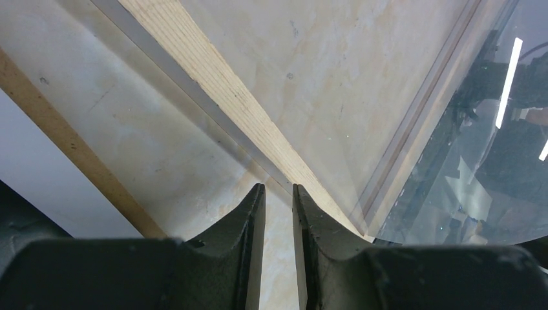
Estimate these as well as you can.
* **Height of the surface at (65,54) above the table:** 0.000 m
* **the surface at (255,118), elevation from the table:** 0.019 m
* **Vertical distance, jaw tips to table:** 0.026 m
